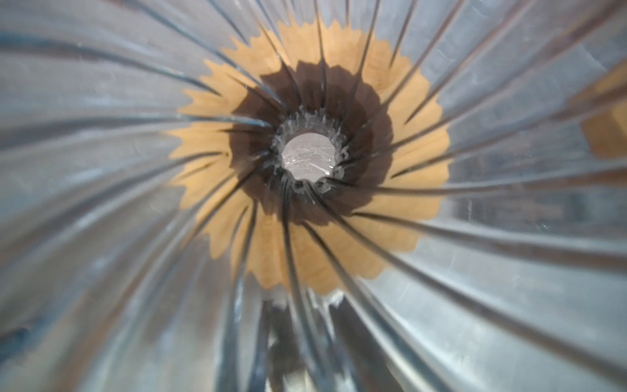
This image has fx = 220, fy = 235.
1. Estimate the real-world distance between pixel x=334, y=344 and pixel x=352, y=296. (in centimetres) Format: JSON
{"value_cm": 2.2}
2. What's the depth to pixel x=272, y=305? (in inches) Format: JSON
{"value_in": 3.8}
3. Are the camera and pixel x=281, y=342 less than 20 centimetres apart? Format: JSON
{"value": true}
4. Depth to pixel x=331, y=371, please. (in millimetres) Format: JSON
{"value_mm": 72}
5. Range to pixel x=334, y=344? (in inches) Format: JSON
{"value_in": 3.1}
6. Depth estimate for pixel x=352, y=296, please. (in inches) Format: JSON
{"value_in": 3.8}
